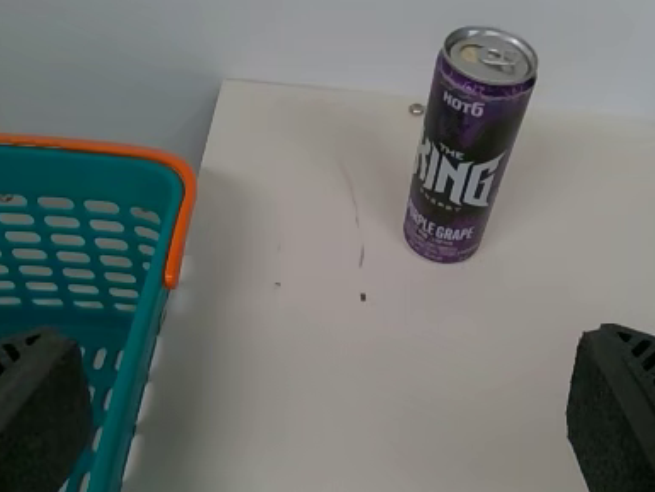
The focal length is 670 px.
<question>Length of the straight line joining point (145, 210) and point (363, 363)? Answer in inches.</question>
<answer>About 7.6 in apart.</answer>
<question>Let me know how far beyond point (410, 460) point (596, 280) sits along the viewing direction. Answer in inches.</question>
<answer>3.5 in more distance.</answer>
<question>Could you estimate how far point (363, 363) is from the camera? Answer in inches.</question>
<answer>It's roughly 16.2 in from the lens.</answer>
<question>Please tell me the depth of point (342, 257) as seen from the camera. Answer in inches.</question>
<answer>Somewhere near 18.3 in.</answer>
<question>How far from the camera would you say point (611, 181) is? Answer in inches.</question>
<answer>It's roughly 20.8 in from the lens.</answer>
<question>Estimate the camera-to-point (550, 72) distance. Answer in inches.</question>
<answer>I'd estimate 21.9 in.</answer>
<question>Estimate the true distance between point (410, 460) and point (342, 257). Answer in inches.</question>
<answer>Around 6.0 in, point to point.</answer>
